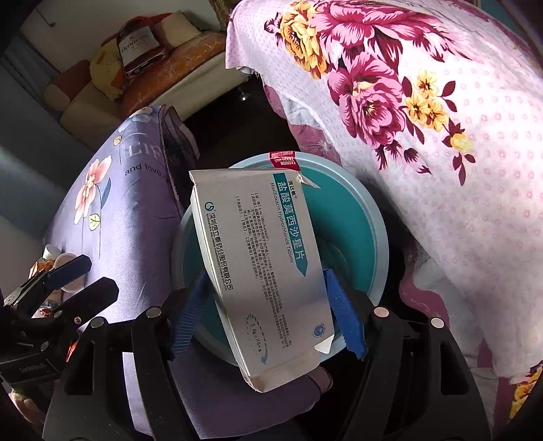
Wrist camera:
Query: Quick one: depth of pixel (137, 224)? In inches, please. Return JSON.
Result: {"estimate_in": 8.0}
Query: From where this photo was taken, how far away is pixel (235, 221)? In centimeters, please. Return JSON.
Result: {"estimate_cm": 9.9}
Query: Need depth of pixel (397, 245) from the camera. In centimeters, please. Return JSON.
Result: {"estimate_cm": 35.8}
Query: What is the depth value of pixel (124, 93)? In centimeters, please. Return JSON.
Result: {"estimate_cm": 83.1}
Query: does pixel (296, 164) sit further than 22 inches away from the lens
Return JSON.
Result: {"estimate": false}
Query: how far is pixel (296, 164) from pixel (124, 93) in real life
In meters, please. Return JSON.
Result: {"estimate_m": 1.241}
